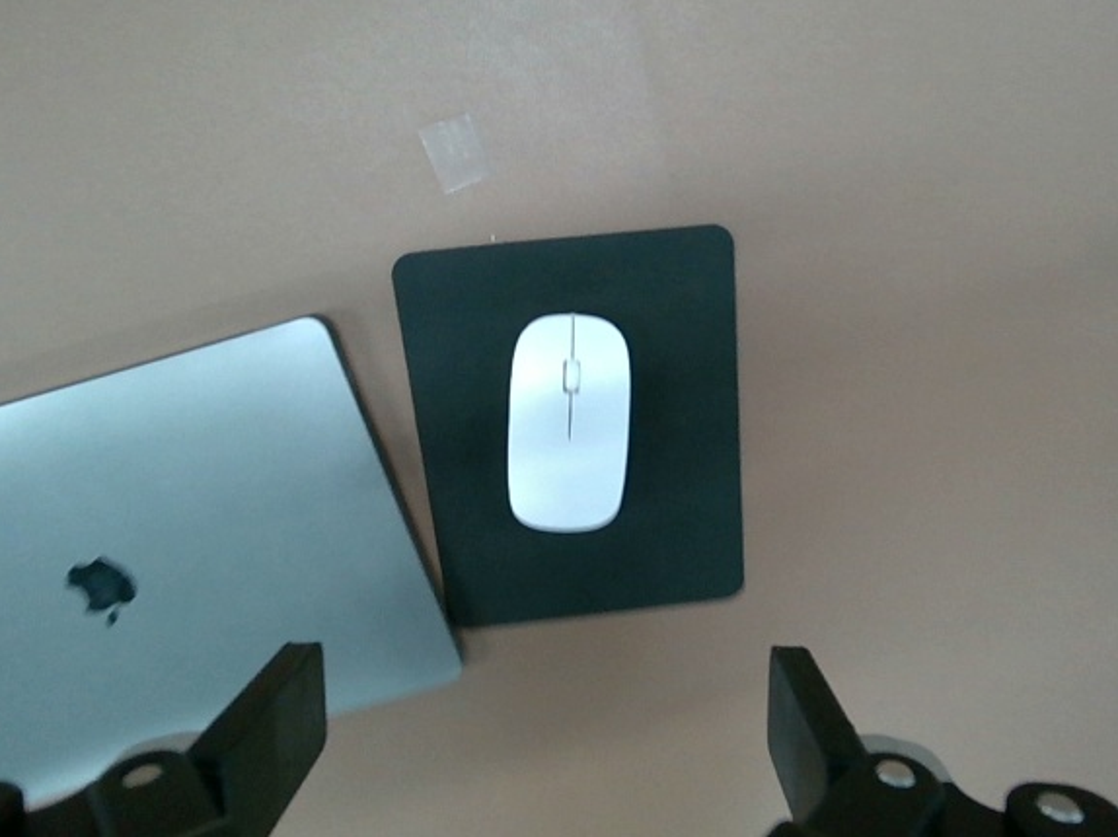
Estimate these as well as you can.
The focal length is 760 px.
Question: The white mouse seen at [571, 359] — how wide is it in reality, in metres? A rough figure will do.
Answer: about 0.06 metres

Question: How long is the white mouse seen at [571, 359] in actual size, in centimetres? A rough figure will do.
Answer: about 11 centimetres

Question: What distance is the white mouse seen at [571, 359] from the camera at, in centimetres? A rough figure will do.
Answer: about 36 centimetres

